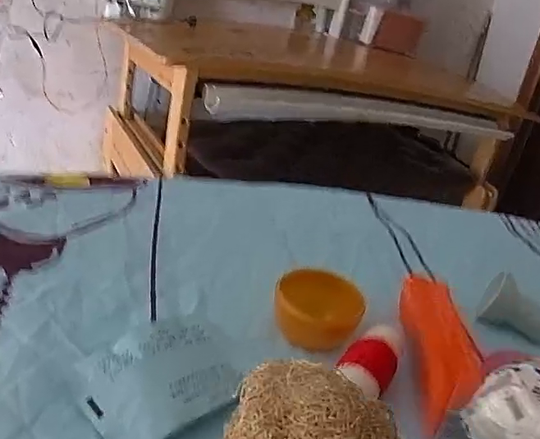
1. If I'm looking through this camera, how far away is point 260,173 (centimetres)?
110.0 centimetres
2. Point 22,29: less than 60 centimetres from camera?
No
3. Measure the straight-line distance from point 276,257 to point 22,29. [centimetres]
132.3 centimetres
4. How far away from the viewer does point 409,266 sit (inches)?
12.0 inches
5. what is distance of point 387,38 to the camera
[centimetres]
163.8 centimetres
